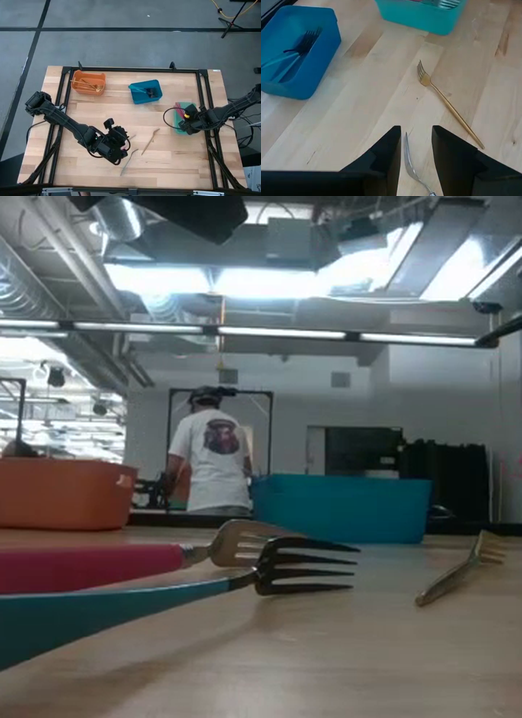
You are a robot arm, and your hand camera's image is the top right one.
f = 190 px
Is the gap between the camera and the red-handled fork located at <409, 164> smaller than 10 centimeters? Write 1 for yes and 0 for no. 0
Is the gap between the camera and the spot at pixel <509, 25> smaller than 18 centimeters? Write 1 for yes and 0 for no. 0
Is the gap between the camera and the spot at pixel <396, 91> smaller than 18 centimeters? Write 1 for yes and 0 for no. 0
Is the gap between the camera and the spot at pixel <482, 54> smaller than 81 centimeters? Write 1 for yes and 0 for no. 1
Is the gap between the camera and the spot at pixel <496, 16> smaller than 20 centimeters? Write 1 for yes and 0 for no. 0
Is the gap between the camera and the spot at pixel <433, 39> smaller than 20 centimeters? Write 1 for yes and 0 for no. 0
